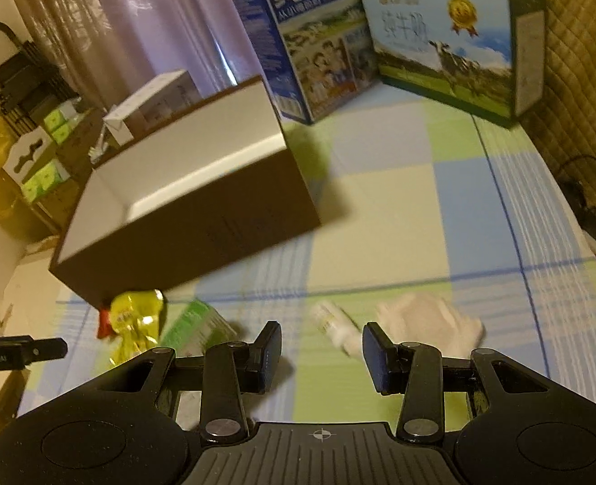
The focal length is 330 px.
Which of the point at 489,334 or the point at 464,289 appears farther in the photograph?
the point at 464,289

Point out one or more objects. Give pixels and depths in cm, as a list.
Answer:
- small bottle [336, 325]: 28.7 cm

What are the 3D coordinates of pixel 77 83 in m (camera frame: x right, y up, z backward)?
(-1.316, 0.930, -1.515)

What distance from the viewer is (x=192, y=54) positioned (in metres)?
1.385

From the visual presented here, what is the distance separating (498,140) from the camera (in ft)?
1.279

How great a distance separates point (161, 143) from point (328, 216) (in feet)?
1.053

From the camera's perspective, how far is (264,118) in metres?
0.534

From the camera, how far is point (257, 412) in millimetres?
281

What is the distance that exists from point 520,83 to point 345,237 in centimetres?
32.4

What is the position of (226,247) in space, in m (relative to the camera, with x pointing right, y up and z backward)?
(-0.084, -0.005, -0.389)

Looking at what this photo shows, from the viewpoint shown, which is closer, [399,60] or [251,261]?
[251,261]

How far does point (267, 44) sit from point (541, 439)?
21.83 inches

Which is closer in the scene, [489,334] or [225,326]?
[489,334]

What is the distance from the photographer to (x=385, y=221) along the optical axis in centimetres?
37.3

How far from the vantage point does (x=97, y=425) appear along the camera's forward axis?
51 millimetres

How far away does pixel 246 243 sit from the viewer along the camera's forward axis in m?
0.391

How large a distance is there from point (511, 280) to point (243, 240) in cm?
29.0

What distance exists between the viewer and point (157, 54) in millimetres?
1387
